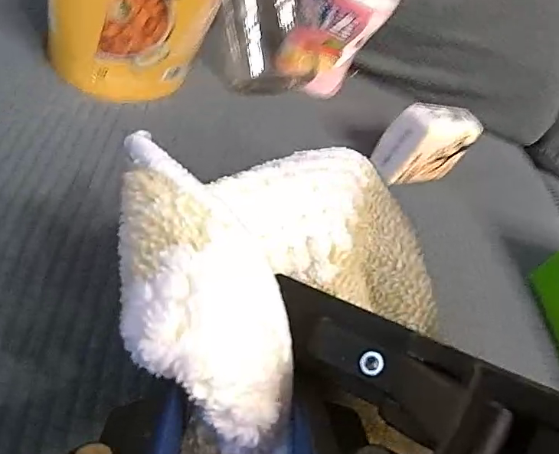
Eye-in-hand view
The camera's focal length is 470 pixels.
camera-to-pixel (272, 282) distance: 3.9 in
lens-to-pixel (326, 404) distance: 3.5 in
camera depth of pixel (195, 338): 3.3 in
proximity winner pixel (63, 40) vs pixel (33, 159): Pixel (33, 159)
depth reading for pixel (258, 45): 11.0 in
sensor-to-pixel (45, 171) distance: 7.1 in
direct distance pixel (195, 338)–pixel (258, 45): 9.3 in
